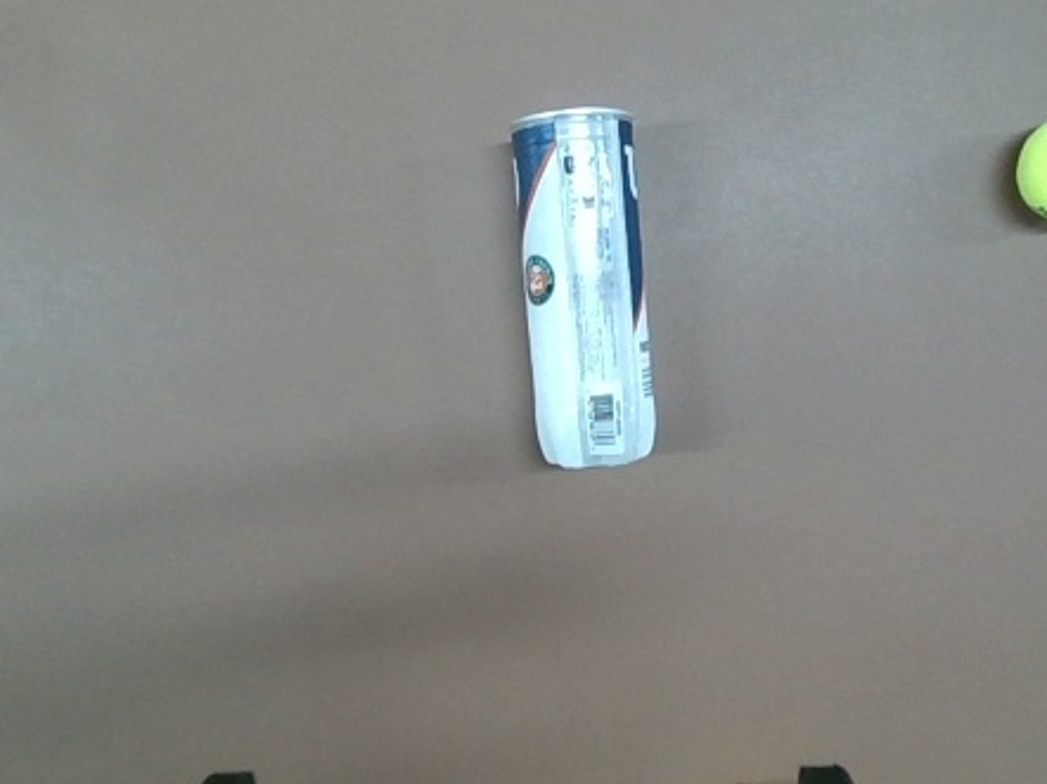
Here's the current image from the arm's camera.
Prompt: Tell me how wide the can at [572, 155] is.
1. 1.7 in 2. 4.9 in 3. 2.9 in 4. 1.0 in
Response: 3

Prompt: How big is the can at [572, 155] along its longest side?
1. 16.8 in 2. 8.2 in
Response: 2

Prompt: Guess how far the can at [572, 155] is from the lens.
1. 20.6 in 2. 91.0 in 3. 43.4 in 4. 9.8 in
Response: 1

